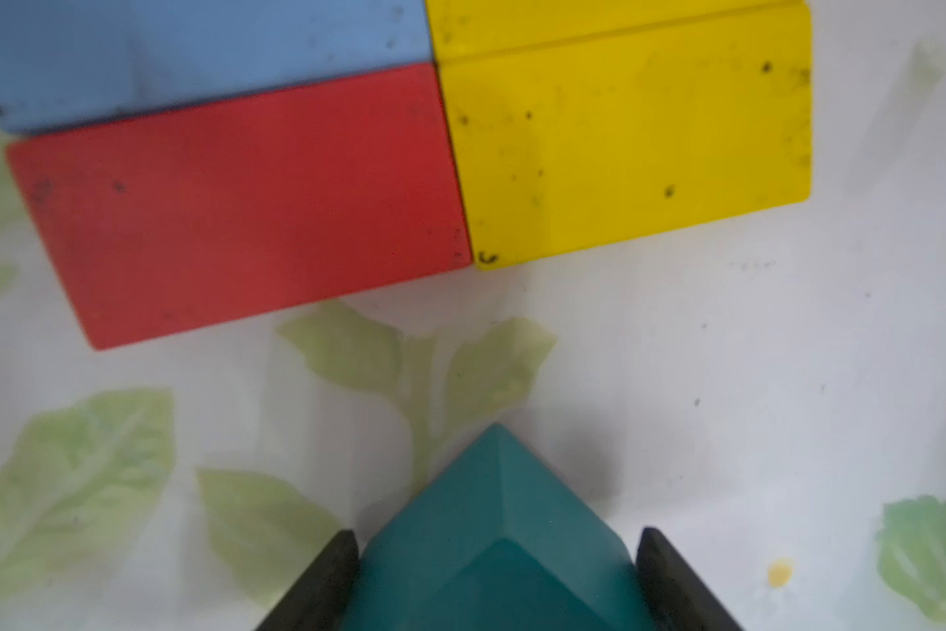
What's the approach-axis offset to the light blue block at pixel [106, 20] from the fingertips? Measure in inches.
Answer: 0.3 in.
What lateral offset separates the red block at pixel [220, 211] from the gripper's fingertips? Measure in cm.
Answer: 4.3 cm left.
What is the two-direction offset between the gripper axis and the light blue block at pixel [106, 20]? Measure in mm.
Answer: 54 mm left, 94 mm up.
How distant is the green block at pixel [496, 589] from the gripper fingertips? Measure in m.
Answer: 0.028 m.
